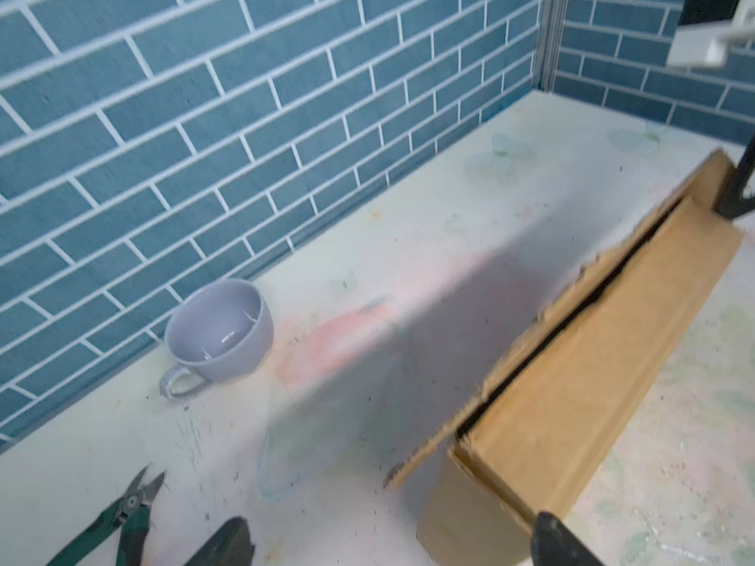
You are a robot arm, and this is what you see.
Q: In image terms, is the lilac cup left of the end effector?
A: Yes
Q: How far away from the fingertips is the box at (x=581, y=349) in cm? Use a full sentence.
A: The Euclidean distance from the gripper fingertips to the box is 14 cm.
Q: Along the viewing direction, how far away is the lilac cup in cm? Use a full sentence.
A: Looking through the camera, the lilac cup is about 47 cm away.
